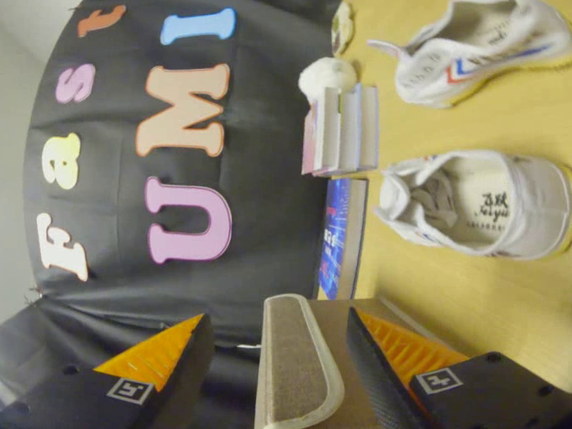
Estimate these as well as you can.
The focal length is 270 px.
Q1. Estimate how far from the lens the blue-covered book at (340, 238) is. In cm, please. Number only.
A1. 52.1

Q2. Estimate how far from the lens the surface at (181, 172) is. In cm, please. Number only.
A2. 86.4

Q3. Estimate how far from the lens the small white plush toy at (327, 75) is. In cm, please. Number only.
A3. 50.2

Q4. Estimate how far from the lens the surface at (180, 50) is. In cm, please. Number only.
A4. 79.0

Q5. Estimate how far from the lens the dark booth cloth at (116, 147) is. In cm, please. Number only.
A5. 83.0

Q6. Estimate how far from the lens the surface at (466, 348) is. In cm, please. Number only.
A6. 18.9

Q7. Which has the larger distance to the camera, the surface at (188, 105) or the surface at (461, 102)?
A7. surface at (188, 105)

